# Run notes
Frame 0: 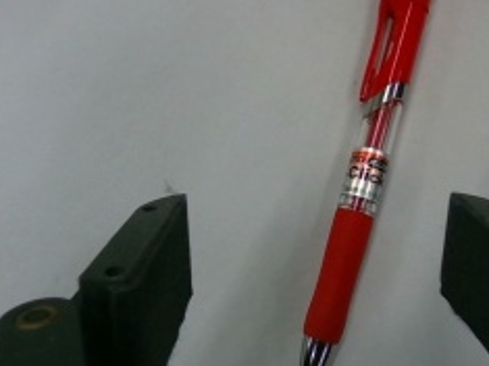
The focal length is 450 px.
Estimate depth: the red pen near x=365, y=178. 0.133 metres
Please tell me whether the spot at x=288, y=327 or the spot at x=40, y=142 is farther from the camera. the spot at x=40, y=142
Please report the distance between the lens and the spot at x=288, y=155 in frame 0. 0.148 metres
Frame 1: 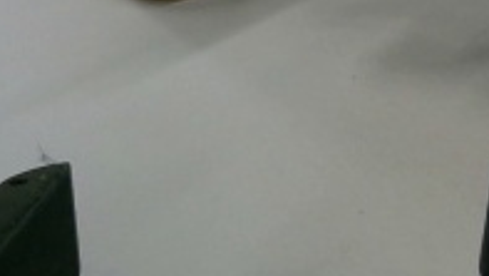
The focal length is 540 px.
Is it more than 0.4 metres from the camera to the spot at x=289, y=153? nope
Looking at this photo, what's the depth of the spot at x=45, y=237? 0.083 metres
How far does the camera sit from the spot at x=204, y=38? 0.262 metres
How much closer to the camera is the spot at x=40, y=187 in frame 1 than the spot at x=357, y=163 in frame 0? 0.049 metres
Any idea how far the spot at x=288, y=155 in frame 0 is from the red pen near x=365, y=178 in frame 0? 0.027 metres
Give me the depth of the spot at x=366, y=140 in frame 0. 0.137 metres
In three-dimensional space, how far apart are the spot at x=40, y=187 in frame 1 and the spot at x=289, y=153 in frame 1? 0.139 metres
